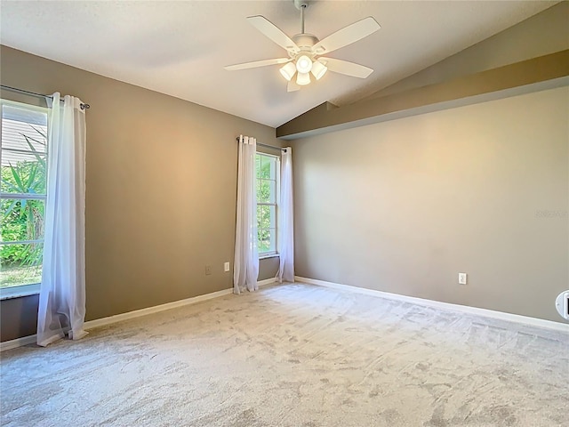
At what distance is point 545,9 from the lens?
10.1 feet

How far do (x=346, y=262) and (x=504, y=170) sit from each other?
7.49 ft

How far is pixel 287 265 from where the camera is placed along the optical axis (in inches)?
205

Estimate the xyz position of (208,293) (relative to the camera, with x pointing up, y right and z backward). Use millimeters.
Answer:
(-1054, -1006, -4223)

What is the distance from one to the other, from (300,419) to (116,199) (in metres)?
2.74

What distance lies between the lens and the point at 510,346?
8.96 ft

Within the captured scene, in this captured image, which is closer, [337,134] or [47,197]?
[47,197]

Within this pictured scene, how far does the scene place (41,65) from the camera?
2840 mm

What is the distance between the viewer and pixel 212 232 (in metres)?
4.30

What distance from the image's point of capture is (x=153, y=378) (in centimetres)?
217

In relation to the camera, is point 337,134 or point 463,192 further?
point 337,134

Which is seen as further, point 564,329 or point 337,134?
point 337,134

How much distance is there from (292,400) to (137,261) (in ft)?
7.76

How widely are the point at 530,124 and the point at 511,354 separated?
229cm

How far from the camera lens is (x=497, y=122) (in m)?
3.49

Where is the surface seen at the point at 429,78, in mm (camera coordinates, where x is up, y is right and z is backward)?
(1635, 1764, -3871)

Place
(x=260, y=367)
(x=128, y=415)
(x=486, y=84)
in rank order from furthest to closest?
(x=486, y=84) → (x=260, y=367) → (x=128, y=415)

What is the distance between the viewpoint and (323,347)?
106 inches

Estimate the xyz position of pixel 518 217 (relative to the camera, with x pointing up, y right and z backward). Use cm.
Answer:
(-4, 247, -337)

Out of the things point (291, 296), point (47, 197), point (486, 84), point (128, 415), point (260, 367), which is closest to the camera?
point (128, 415)

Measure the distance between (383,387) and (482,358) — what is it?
1.00m

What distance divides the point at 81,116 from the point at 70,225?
102 centimetres

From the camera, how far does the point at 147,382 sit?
6.95 ft
